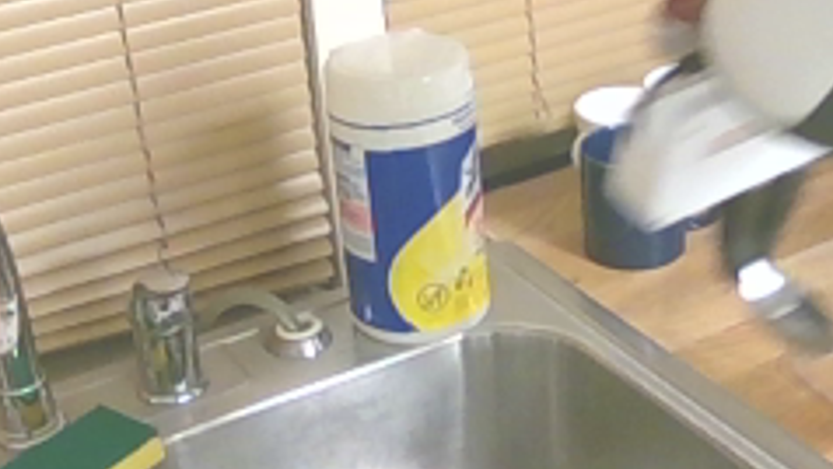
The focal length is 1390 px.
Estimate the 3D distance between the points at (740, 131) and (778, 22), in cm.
18.1
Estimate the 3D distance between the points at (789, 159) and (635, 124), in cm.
10.0
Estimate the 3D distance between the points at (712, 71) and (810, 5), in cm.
16.5
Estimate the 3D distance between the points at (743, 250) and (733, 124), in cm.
12.7
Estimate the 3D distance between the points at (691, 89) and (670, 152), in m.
0.033
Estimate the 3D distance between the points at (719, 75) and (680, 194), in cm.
6.6
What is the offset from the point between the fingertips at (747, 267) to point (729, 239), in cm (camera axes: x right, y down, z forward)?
-1.4, -1.8, -1.6
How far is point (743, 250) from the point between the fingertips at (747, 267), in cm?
3.0
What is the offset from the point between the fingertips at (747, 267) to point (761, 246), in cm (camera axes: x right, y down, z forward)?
0.2, -1.5, -2.9
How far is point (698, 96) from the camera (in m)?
0.693
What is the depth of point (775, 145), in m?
0.740
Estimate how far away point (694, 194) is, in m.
0.727
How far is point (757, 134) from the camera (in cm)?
72.6
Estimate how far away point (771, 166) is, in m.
0.750
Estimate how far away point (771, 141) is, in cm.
73.6
